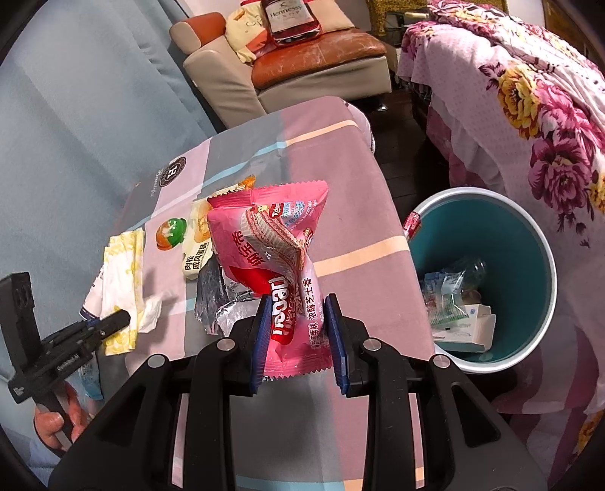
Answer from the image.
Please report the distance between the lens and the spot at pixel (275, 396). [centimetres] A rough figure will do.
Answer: 17 cm
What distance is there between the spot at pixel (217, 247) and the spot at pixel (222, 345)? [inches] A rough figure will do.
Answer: 2 in
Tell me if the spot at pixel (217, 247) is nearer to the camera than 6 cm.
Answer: No
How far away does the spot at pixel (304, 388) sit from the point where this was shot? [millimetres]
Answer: 166 mm
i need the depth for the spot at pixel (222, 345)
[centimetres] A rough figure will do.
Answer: 7 cm
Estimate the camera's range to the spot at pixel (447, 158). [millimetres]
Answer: 531 mm
